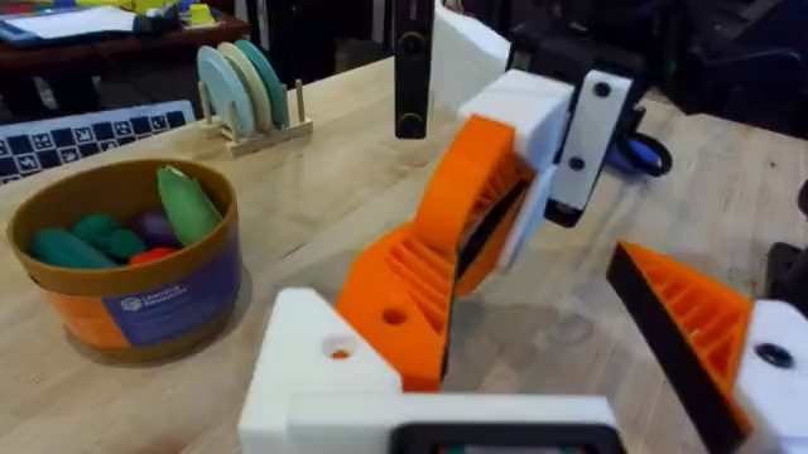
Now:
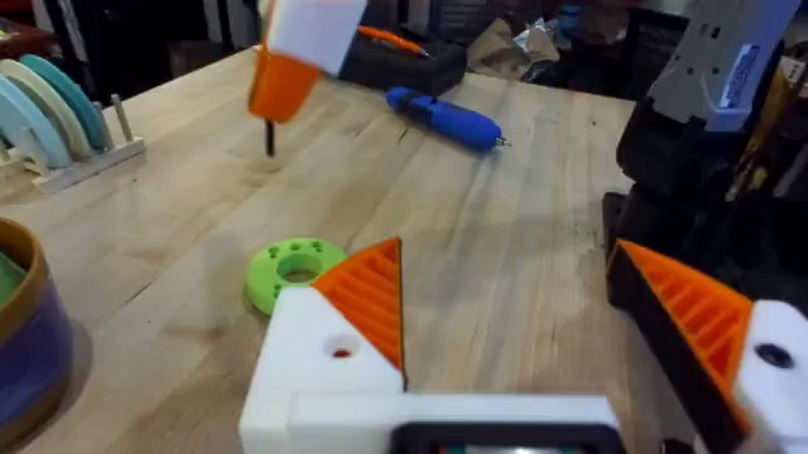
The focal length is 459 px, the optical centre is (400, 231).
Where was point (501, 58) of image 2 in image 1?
hidden
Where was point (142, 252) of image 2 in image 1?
[299, 218]
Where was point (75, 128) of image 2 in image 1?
[264, 104]
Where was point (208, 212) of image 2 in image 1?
[357, 193]
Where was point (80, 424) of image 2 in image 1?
[236, 347]
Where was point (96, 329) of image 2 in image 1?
[257, 274]
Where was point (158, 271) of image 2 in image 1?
[310, 236]
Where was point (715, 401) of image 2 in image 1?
on the gripper
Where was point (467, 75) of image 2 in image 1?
hidden
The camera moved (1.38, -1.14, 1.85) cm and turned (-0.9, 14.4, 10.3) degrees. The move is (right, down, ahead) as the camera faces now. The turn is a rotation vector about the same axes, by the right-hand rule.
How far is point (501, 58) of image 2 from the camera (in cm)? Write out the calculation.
Same point in image 1: hidden, so can't triangulate
Depth by eye ≈ 149.2 cm
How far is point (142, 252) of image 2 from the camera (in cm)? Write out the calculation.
Same point in image 1: (299, 218)
Lens distortion: small
With the camera's turn undone = (299, 218) rotated by (0.9, -14.4, -10.3) degrees = (167, 240)
Disparity in x = 167 − 142 = 25 px
Pixels from centre = 167 − 400 = -233 px
Depth = (focal length × move right − pixels from centre × move ahead) / disparity = (459 × 1.38 − (-233) × 1.85) / 25 = (633.42 − (-431.05)) / 25 = 1064.47 / 25 = 42.6 cm
